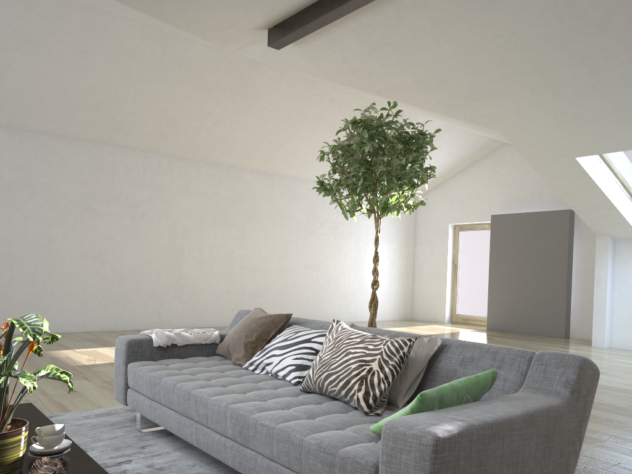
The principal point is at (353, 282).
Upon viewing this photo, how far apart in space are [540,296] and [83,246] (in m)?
7.57

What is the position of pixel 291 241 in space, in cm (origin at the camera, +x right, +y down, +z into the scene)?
(-118, -77, 1034)

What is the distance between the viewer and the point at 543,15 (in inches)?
188

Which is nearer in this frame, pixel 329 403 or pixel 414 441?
pixel 414 441

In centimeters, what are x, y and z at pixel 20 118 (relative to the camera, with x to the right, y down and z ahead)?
(-437, -215, 719)

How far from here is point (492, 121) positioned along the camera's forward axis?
255 inches

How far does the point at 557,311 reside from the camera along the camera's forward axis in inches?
378

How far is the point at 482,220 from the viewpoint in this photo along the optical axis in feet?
36.8

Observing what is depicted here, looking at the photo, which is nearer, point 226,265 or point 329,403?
point 329,403

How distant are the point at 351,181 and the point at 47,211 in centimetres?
615

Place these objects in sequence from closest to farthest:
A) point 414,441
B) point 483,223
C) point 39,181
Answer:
1. point 414,441
2. point 39,181
3. point 483,223

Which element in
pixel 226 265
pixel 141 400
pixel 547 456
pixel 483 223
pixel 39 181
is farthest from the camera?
pixel 483 223

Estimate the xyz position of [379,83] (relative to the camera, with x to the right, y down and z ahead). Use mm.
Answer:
(299, -2357, 6473)

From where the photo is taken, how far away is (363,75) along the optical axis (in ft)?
21.1

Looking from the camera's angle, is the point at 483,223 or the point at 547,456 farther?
the point at 483,223

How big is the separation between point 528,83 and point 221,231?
5.64 metres

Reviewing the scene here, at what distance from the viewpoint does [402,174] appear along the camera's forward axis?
315 centimetres

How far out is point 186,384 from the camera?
2.62 metres

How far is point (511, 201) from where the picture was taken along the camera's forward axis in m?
10.7

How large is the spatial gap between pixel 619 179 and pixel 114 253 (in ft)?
24.0

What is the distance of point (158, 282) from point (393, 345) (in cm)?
721

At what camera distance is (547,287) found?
9.76 m

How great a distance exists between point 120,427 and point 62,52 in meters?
5.01
